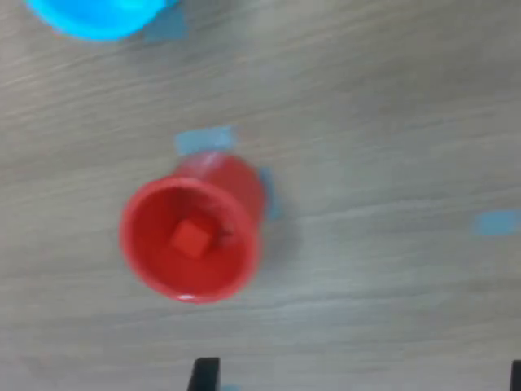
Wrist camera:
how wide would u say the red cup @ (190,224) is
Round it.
Looks like 9 cm.
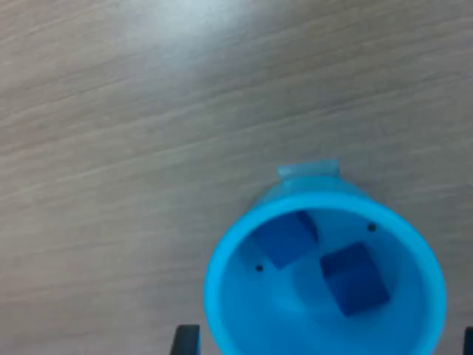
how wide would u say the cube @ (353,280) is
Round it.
Looks like 3 cm.
